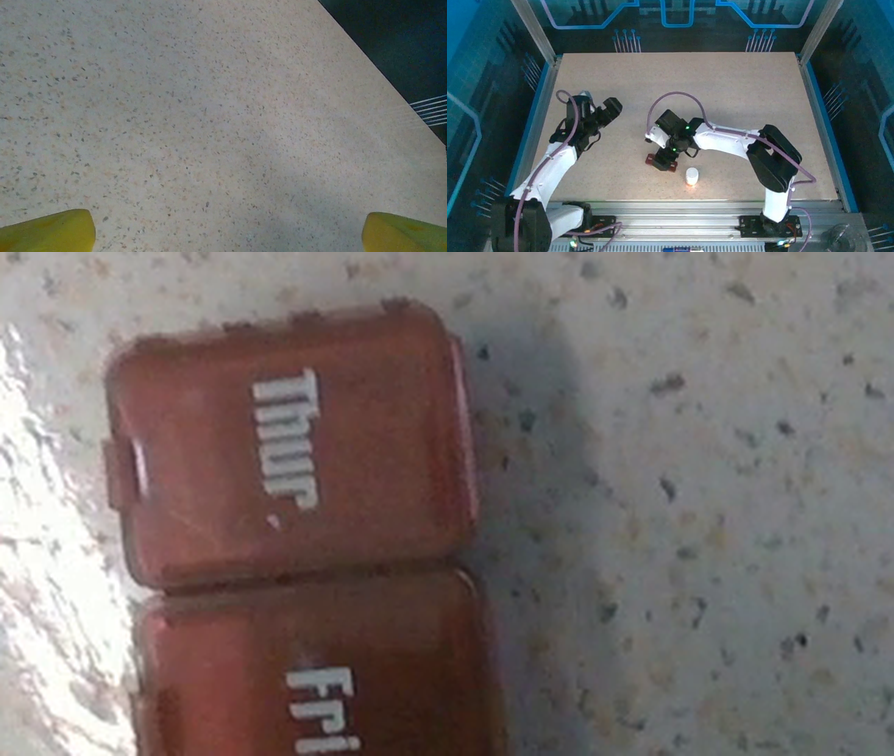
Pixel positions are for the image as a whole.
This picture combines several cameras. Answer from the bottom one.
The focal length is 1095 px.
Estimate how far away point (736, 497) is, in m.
0.134
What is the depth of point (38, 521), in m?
0.145
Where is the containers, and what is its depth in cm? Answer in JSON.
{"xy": [308, 637], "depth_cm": 12.1}
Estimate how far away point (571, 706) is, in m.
0.137
